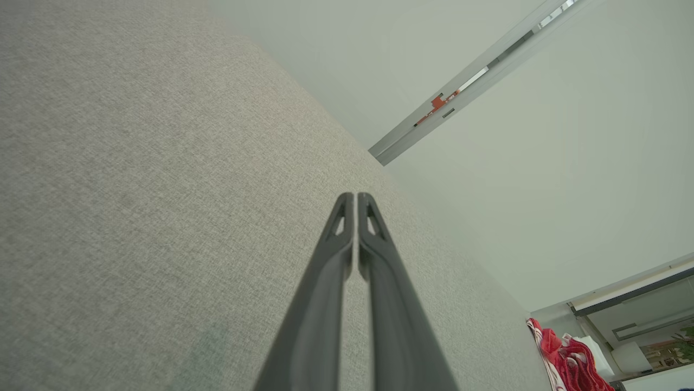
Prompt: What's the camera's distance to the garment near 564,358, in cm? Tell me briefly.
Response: The depth is 49.9 cm.

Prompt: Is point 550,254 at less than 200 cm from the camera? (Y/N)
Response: Y

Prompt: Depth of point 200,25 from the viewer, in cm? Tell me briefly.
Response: Its depth is about 32.4 cm.

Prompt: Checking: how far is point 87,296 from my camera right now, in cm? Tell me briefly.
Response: I'd say 12.3 cm.

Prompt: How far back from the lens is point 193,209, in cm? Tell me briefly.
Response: 18.0 cm or so.

